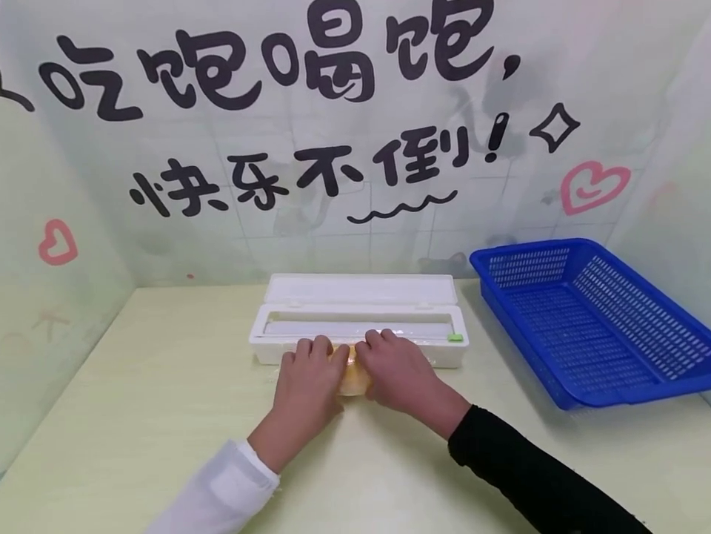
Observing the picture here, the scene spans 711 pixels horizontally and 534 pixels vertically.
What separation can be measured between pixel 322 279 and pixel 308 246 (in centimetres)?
9.6

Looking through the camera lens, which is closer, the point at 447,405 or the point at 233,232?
the point at 447,405

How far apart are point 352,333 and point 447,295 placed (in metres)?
0.181

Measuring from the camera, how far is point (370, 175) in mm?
593

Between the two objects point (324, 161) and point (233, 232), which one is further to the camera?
point (233, 232)

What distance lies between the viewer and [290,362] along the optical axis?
46.5 centimetres

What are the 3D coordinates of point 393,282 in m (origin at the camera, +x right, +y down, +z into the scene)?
(0.068, 0.030, 0.633)

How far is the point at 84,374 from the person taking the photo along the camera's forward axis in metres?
0.602

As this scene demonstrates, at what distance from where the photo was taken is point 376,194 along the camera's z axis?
62.0 centimetres

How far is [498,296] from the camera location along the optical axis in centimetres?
59.2

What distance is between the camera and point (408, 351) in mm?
456

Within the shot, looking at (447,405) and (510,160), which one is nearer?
(447,405)

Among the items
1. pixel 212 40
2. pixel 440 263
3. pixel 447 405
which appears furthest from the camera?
pixel 440 263

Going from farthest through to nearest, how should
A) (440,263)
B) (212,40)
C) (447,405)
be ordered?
1. (440,263)
2. (212,40)
3. (447,405)

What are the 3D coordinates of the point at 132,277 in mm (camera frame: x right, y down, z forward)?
(-460, 23, 741)

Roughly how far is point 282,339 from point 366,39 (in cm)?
48.0

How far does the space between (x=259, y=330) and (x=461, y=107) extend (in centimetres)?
49.3

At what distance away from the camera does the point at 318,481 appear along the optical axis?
1.508ft

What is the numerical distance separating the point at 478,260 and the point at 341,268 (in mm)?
272

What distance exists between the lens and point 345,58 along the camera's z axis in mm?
471

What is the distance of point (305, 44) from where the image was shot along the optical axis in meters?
0.465

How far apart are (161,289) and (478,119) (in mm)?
719

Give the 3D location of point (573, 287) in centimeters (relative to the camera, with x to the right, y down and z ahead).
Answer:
(44.5, 4.7, 71.6)
